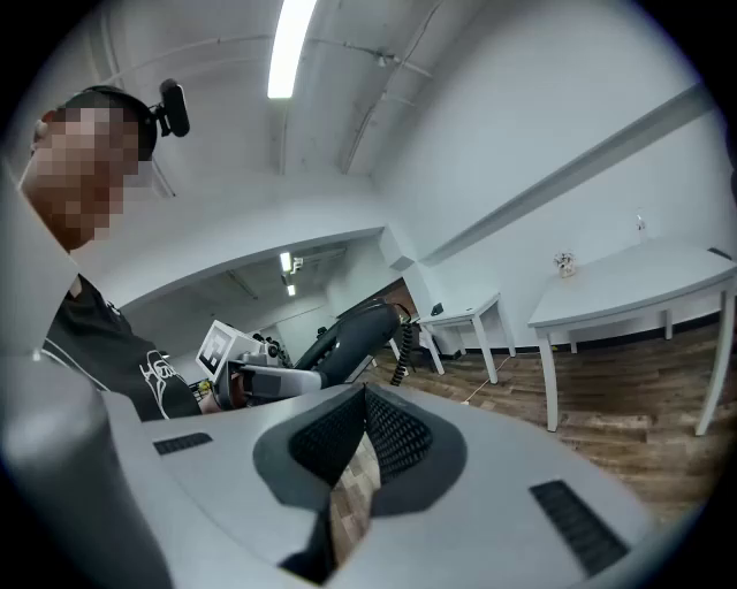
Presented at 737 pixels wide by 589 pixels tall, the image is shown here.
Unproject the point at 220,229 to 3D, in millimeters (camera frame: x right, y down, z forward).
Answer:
(-1574, -699, 1440)

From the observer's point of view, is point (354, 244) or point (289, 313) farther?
point (289, 313)

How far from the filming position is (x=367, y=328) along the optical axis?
0.584ft

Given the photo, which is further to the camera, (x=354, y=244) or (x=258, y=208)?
(x=354, y=244)

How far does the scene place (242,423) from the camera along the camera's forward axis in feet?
0.169

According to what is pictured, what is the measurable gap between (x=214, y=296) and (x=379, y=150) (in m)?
5.810

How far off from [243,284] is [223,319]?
1.722 meters

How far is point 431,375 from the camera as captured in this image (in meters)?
1.999

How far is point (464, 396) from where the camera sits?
1337 millimetres

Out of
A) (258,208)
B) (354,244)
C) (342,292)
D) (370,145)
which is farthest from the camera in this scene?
(342,292)

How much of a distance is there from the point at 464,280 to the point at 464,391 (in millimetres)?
1204

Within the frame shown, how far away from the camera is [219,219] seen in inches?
56.78

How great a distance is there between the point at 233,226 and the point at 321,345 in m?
2.082

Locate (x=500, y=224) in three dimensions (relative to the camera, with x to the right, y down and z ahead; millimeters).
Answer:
(1213, -657, 1327)

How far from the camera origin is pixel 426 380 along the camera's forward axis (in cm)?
193.8

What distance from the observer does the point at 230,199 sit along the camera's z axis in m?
1.516

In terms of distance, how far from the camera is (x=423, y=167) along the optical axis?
5.327 ft

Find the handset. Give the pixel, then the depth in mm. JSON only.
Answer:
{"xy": [349, 335], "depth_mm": 177}
